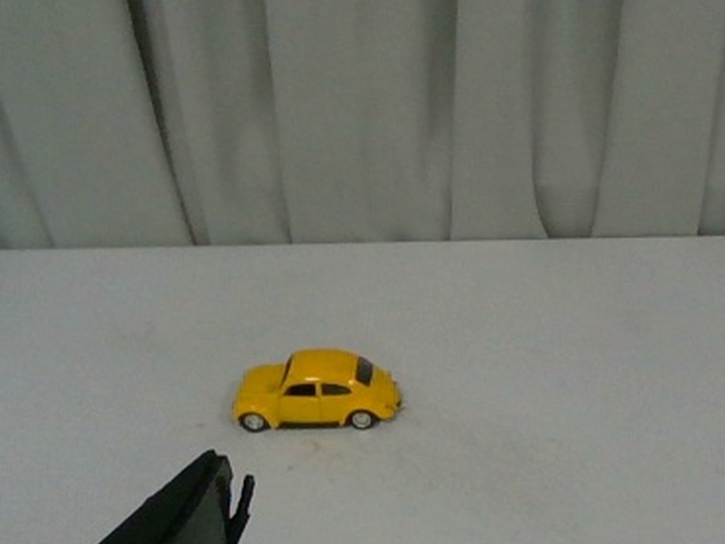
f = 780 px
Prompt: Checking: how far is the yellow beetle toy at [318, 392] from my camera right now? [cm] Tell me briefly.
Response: It's about 46.7 centimeters away.

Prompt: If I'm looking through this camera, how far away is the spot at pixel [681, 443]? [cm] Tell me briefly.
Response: It's about 45.7 centimeters away.

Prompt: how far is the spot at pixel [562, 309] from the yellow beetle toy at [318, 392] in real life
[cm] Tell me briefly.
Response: The distance is about 21.3 centimeters.

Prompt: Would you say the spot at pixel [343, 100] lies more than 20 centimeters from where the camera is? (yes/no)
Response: yes

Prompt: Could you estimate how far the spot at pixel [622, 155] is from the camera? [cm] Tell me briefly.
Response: That's 60.1 centimeters.

